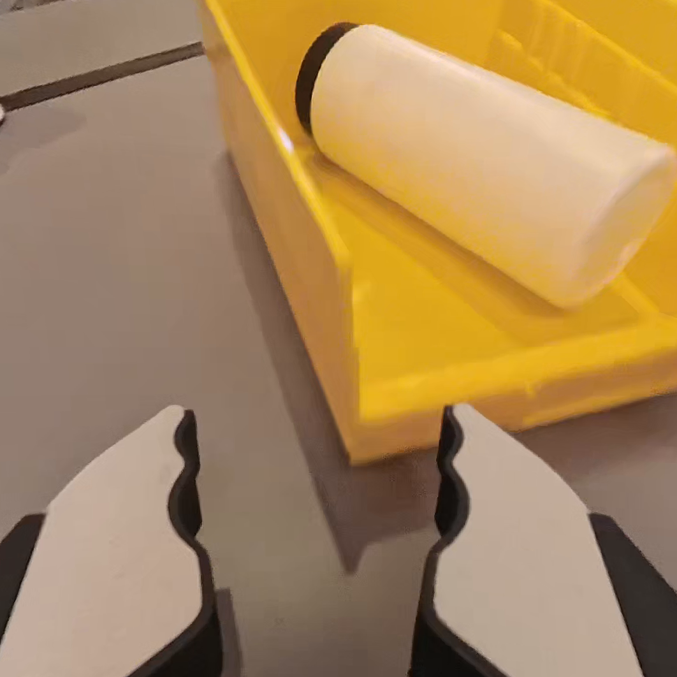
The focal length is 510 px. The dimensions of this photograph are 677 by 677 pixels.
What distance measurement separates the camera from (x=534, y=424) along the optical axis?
0.197 meters

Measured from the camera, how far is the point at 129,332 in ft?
0.835

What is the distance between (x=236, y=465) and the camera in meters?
0.203

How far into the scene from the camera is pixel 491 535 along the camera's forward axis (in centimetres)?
8.1

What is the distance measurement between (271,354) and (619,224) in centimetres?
16.1

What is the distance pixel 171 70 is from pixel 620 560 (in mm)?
490

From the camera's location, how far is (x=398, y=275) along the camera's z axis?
29.2cm

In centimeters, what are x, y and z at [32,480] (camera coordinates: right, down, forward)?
(-12.2, 5.8, 19.3)

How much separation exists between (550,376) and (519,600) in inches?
4.79

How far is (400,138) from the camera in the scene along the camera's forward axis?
11.31 inches

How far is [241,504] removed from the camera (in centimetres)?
19.0

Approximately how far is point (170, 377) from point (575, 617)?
8.01 inches

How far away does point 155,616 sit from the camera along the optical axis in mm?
64

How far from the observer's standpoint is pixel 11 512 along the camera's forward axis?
18.2 centimetres

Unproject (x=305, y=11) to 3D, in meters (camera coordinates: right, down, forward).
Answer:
(-0.021, -0.181, 0.348)

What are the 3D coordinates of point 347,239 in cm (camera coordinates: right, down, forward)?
(0.4, -5.0, 31.0)
